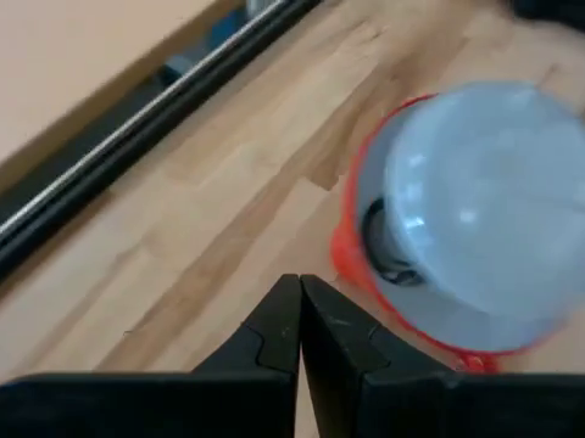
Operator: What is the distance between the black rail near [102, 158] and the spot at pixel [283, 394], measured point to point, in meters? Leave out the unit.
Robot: 0.330
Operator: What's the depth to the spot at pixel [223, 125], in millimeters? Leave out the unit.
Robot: 360
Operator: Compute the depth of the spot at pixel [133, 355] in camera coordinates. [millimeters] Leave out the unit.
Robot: 264
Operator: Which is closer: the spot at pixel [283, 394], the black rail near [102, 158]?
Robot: spot at pixel [283, 394]
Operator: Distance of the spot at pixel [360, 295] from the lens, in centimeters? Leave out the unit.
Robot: 29.3
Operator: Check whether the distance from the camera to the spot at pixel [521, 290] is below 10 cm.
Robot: no
